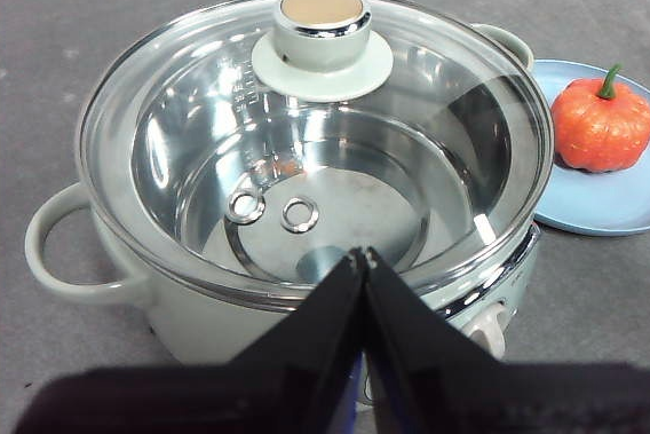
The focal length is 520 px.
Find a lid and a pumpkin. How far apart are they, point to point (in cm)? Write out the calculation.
Lid: at (240, 173), depth ≈ 33.9 cm
Pumpkin: at (603, 121), depth ≈ 39.6 cm
Offset across the image ≈ 26.5 cm
Depth offset = 39.6 - 33.9 = 5.7 cm
Total distance = √(offset across the image² + depth offset²) = √(26.5² + 5.7²) = 27.1 cm
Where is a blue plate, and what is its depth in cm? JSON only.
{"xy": [634, 199], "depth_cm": 41.2}
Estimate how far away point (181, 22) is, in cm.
31.8
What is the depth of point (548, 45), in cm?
55.9
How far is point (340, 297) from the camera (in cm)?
10.2
